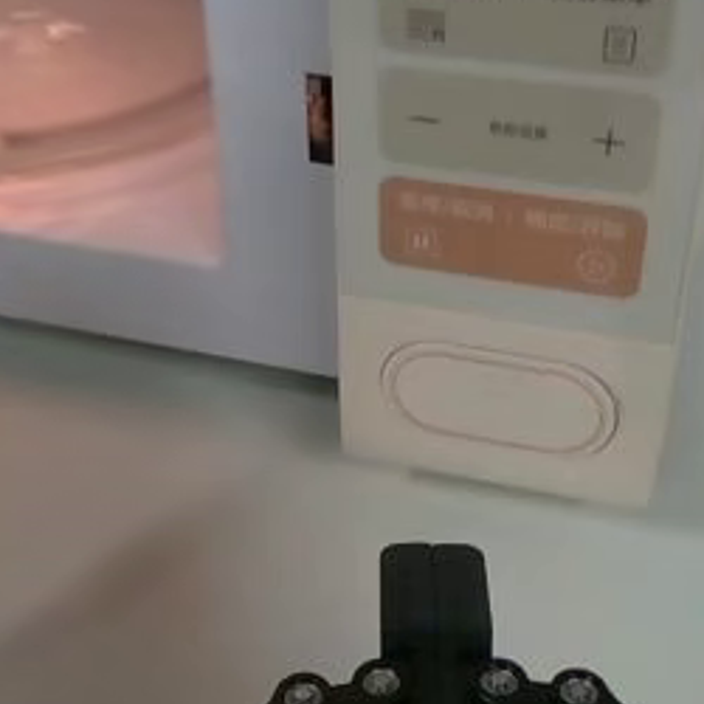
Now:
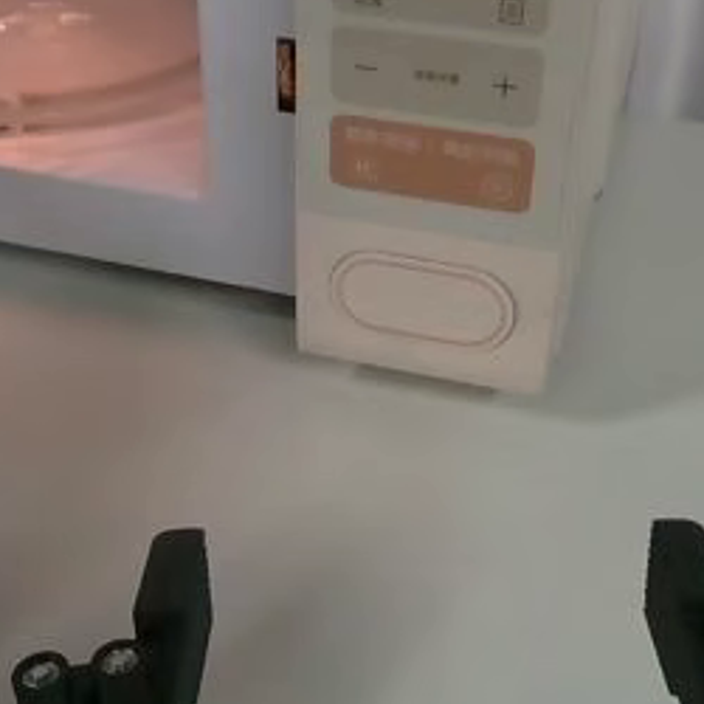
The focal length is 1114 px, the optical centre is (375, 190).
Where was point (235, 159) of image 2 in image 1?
[257, 223]
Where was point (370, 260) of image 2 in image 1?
[431, 350]
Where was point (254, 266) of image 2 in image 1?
[286, 344]
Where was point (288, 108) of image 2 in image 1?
[323, 159]
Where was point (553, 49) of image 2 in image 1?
[674, 94]
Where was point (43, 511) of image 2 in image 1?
[32, 684]
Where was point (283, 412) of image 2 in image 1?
[326, 531]
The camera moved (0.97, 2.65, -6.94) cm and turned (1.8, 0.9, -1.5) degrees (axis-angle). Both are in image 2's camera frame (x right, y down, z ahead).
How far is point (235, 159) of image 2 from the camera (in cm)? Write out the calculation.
Same point in image 1: (257, 223)
Lens distortion: small
Corrected for the turn = (257, 223) rotated by (-1.8, -0.9, 1.5) degrees = (238, 255)
Parallax in y = 255 - 159 = 96 px
Pixels from centre = 255 - 190 = 65 px
Depth = (focal length * move down - pixels from centre * move ahead) / parallax = (1114 * 2.65 - 65 * (-6.94)) / 96 = (2952.1 - (-451.1)) / 96 = 3403.2 / 96 = 35.4 cm
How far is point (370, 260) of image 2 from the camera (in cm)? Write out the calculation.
Same point in image 1: (431, 350)
Lens distortion: small
Corrected for the turn = (431, 350) rotated by (-1.8, -0.9, 1.5) degrees = (409, 387)
Parallax in y = 387 - 260 = 127 px
Pixels from centre = 387 - 190 = 197 px
Depth = (focal length * move down - pixels from centre * move ahead) / parallax = (1114 * 2.65 - 197 * (-6.94)) / 127 = (2952.1 - (-1367.18)) / 127 = 4319.28 / 127 = 34.0 cm
